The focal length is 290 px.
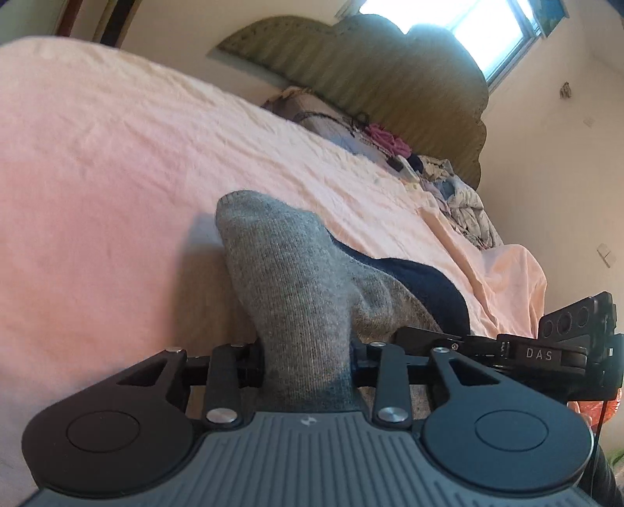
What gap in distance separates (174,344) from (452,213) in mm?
1306

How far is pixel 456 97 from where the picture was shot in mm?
1364

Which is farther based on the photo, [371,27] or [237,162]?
[371,27]

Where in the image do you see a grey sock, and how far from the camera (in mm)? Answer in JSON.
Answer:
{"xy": [288, 281], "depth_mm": 116}

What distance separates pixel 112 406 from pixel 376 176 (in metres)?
0.70

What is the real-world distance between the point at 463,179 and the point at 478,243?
3.127ft

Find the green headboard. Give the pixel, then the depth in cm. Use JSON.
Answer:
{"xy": [371, 70], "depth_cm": 118.0}

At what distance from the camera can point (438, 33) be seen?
1051 mm

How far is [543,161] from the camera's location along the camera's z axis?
5.122ft

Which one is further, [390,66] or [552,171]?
[552,171]

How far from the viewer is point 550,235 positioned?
1.56 metres

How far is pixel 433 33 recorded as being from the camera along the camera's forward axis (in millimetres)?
1049

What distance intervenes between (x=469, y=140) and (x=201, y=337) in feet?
6.78

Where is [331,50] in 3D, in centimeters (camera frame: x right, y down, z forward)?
(10.4, -95.9, 106.8)

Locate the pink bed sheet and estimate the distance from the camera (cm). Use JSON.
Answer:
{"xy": [116, 155], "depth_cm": 21.4}

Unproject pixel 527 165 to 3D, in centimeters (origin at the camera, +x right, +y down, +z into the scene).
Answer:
(169.0, -74.5, 168.3)

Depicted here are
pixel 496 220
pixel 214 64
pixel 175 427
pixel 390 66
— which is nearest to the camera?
pixel 175 427

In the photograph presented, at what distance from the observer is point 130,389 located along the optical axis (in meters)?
0.06

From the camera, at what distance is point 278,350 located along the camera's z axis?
4.01 inches

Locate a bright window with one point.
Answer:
(468, 23)

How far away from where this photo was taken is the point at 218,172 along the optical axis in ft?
0.97
